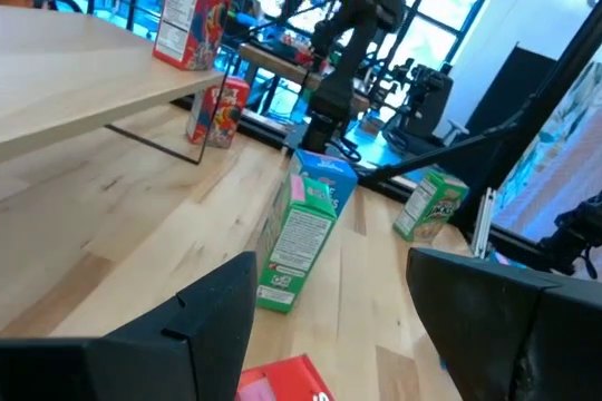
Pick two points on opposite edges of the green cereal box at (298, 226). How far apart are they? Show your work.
Actual span ≈ 13.3 cm
Opposite edges: (264, 307), (317, 182)
Apparent span = √((317 − 264)² + (307 − 182)²) = 136 px
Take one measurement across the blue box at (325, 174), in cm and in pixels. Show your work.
Actual span ≈ 8.2 cm
Opposite edges: (298, 149), (349, 196)
Apparent span = √((349 − 298)² + (196 − 149)²) = 69 px
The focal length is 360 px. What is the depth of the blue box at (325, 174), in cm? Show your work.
Distance from the camera = focal length × actual span ÷ apparent span = 360 × 8.2 ÷ 69 = 42.8 cm
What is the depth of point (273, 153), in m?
0.745
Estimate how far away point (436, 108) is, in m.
2.954
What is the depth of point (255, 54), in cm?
193.6
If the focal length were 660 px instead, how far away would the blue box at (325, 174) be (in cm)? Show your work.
Distance from the camera = focal length × actual span ÷ apparent span = 660 × 8.2 ÷ 69 = 78.4 cm
